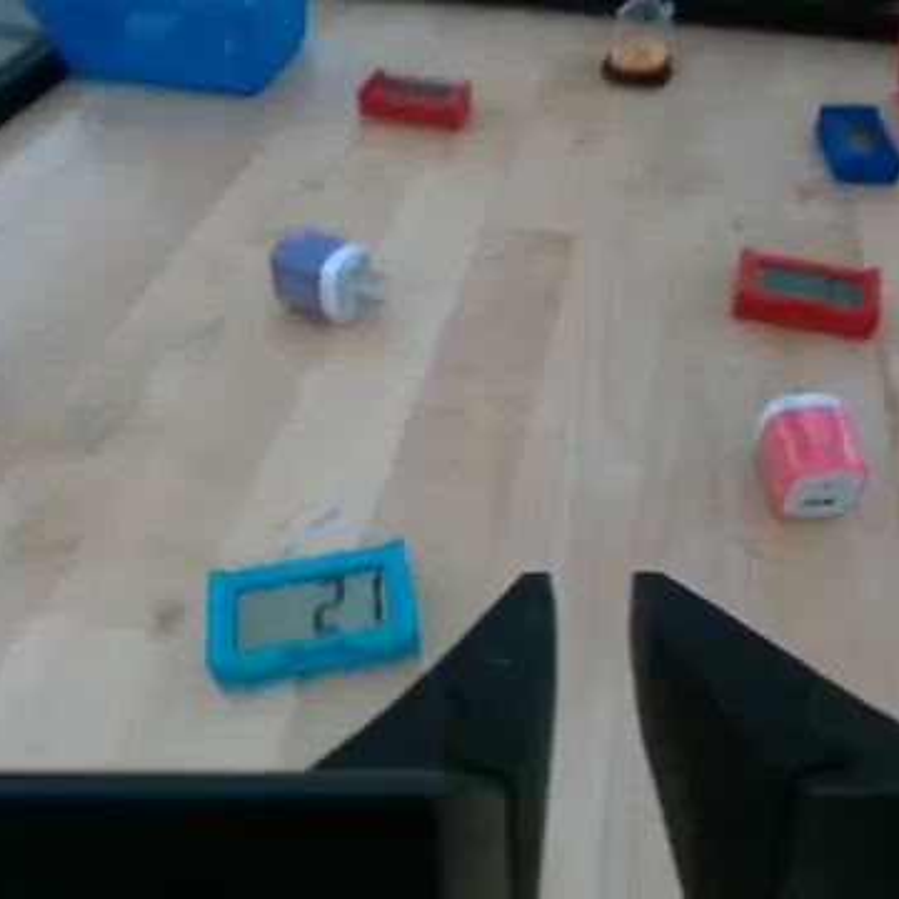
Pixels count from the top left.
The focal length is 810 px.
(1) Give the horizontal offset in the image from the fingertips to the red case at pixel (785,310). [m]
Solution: Right 0.109 metres.
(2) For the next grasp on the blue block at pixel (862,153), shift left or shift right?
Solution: Right.
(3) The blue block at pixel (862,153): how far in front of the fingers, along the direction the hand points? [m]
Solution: 0.366 metres.
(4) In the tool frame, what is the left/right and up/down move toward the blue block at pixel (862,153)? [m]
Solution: Right 0.177 metres and up 0.062 metres.
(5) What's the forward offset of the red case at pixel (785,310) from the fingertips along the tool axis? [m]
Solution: 0.259 metres.
